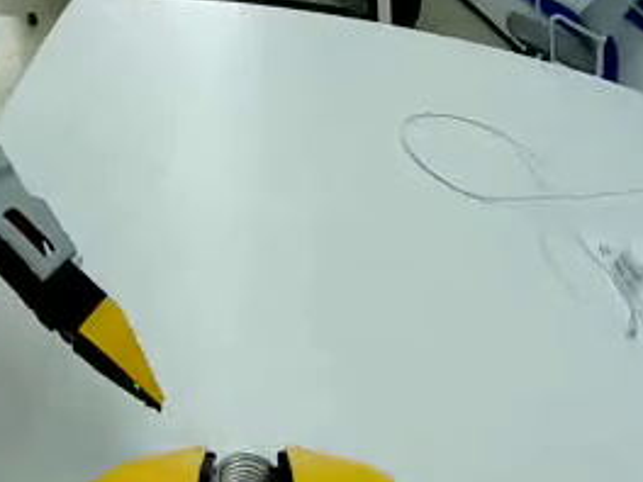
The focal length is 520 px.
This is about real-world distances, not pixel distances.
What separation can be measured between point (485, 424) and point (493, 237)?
0.187 m

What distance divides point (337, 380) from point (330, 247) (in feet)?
0.372

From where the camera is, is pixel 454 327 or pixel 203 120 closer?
pixel 454 327

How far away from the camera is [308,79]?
1.867ft

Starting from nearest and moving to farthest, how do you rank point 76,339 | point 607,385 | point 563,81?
point 76,339 < point 607,385 < point 563,81

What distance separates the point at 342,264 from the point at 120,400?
186mm

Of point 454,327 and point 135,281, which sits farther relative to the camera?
point 454,327

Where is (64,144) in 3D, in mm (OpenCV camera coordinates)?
(-217, -81, 392)

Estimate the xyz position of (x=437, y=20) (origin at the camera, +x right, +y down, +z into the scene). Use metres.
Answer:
(0.848, -1.515, 3.308)

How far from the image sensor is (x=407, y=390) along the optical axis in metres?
0.315

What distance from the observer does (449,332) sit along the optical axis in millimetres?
357

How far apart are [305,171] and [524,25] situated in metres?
2.316

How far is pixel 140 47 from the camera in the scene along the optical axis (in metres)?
0.539

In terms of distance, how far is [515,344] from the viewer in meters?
0.363

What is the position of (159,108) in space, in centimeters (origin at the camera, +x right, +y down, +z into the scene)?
(-15.3, -12.7, 46.2)

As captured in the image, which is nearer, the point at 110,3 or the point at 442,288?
the point at 442,288

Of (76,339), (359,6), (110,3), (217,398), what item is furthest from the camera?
(359,6)

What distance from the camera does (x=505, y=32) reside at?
323.3cm

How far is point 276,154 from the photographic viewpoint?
17.72 inches

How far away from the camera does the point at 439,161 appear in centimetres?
50.9

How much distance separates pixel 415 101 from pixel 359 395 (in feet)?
1.312

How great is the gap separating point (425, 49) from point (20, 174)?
0.589 metres

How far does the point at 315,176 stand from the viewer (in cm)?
44.2
